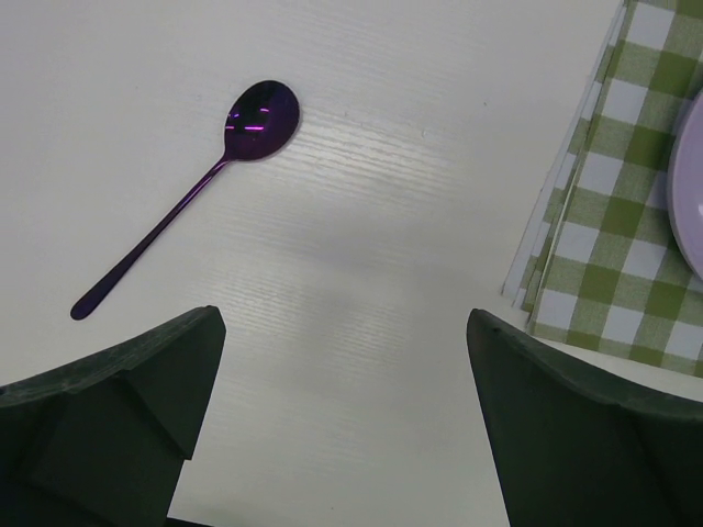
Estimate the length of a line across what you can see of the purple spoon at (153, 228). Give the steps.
Physical span ≈ 21.2 cm
Edges: (70, 312), (291, 91)
Span in the image = √((291 - 70)² + (312 - 91)²) = 313 px
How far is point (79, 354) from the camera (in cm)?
30.0
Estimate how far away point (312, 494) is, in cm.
32.0
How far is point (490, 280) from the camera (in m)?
0.297
